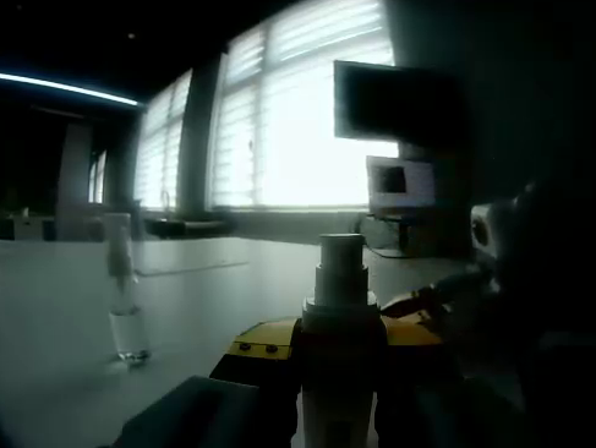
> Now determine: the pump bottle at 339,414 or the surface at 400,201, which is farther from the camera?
surface at 400,201
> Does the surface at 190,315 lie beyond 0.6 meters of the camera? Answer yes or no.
No.
